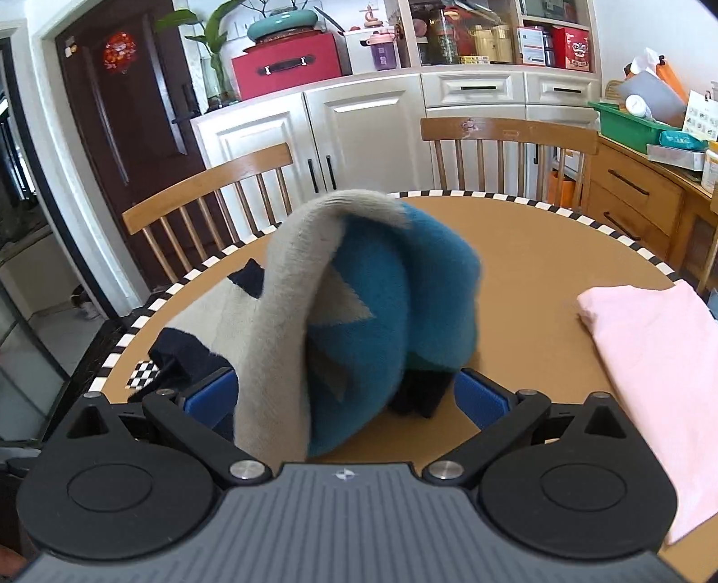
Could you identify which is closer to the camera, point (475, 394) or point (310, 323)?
point (475, 394)

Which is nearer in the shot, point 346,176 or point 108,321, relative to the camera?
point 346,176

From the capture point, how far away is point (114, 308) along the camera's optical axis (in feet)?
5.78

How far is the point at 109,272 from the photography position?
65.81 inches

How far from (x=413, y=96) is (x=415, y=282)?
3.710ft

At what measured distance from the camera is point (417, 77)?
1.03 meters

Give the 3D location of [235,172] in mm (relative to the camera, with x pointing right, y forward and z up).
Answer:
(-312, 779, 303)

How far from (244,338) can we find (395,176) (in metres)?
1.09

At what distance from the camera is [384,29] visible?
94.5 centimetres

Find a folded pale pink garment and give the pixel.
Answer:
(656, 373)

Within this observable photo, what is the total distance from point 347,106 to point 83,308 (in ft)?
7.34

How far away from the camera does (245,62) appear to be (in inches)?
38.29

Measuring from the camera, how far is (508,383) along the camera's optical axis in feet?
0.95

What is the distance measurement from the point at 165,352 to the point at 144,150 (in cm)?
173.6

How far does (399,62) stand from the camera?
1.04 meters

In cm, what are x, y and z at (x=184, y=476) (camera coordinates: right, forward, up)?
(-3.1, 4.8, -3.4)

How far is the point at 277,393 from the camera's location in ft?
0.61

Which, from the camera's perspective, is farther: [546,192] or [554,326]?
[546,192]
